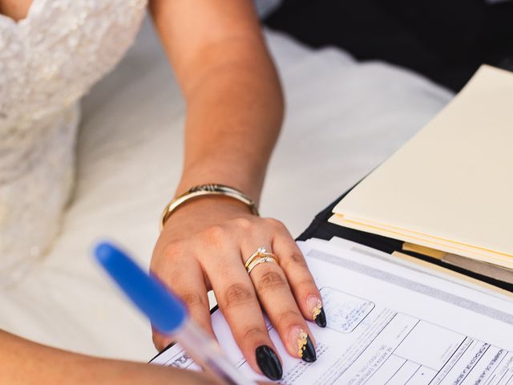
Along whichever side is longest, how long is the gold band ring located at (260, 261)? 1.9 cm, roughly.
